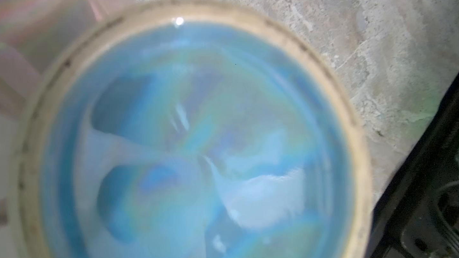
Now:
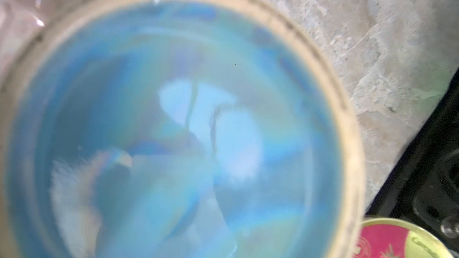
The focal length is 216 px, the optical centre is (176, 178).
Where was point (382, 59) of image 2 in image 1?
[370, 79]
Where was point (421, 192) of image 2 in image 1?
[409, 224]
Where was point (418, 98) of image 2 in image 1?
[407, 121]
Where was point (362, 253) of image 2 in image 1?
out of view
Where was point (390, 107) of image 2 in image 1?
[378, 131]
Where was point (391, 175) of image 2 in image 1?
[378, 205]
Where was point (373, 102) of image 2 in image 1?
[361, 125]
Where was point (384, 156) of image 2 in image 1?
[372, 183]
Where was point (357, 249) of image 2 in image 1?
out of view
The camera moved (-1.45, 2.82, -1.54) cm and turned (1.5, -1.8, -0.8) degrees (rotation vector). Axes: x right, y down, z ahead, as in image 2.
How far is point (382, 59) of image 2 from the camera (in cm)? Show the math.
Match in image 1: (370, 79)
Lens distortion: small, but non-square pixels can throw off triangulation
Estimated depth ≈ 18.8 cm
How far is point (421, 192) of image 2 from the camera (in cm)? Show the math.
Match in image 1: (409, 224)
Lens distortion: small
With the camera's turn undone = (409, 224) rotated by (-1.5, 1.8, 0.8) degrees = (425, 235)
Parallax in y = 235 - 192 = 43 px
Pixels from centre = 235 - 178 = 57 px
Depth = (focal length · move down - pixels from centre · move ahead) / parallax = (216 · 2.82 - 57 · (-1.54)) / 43 = (609.12 - (-87.78)) / 43 = 696.9 / 43 = 16.2 cm
